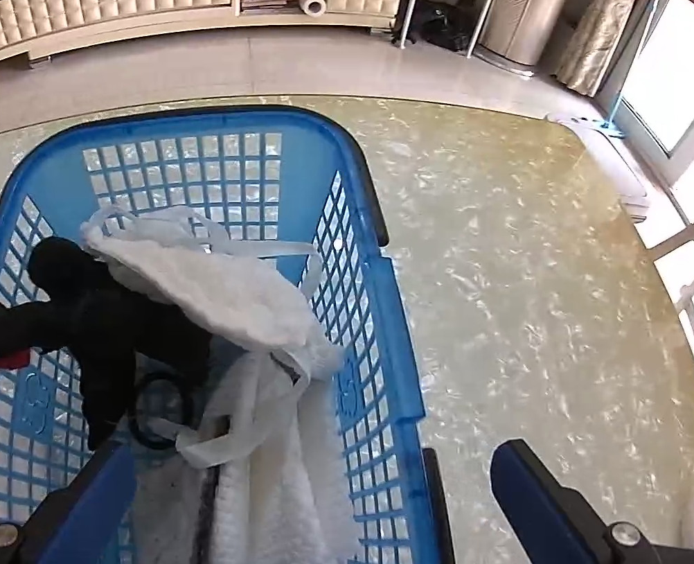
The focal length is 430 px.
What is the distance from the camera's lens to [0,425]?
115 mm

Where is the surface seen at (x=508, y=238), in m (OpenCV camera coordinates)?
(0.137, -0.039, 0.342)

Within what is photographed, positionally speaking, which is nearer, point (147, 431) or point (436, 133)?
point (147, 431)

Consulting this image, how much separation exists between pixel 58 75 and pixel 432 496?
4.926ft

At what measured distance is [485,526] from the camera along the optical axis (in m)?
0.215

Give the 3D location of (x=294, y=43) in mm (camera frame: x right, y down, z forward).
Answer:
(-157, -784, 1223)

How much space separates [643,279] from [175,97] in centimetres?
110.4

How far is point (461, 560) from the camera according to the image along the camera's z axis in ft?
0.662

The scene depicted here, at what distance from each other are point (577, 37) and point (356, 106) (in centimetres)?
146.8

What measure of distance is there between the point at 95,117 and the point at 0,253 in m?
0.286

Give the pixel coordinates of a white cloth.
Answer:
(236,300)

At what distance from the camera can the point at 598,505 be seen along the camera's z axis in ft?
0.757

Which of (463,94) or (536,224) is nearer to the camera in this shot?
(536,224)

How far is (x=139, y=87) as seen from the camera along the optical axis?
1004 millimetres

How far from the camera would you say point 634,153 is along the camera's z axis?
52.14 inches

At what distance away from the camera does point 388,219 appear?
0.326 m

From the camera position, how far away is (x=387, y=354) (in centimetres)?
13.7

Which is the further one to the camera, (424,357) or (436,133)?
(436,133)
